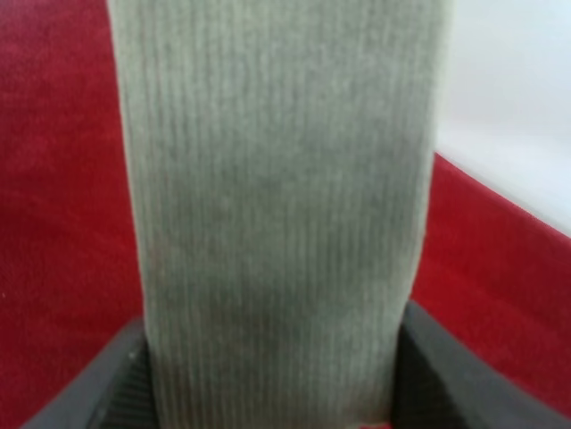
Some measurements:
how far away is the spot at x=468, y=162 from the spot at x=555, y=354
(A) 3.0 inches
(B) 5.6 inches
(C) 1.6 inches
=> (B)
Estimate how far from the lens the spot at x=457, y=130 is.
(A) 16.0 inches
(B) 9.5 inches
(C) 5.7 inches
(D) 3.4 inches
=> (A)
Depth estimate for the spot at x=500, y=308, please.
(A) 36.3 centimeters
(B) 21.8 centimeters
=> (A)
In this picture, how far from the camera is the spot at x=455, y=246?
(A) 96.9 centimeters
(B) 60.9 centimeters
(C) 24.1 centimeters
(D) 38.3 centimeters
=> (D)
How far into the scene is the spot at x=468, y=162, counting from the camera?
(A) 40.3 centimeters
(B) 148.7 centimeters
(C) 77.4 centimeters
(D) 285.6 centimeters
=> (A)
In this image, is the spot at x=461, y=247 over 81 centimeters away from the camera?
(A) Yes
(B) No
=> (B)
